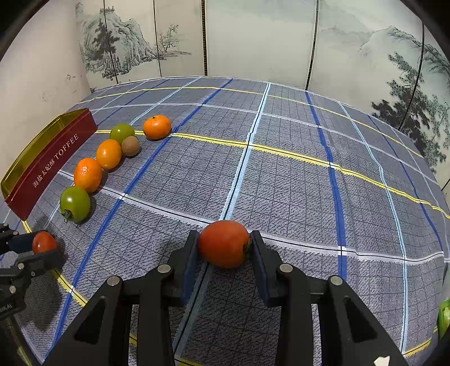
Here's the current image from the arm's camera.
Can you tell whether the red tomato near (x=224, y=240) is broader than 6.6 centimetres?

No.

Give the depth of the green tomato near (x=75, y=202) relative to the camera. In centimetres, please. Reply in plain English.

That's 11.8 centimetres.

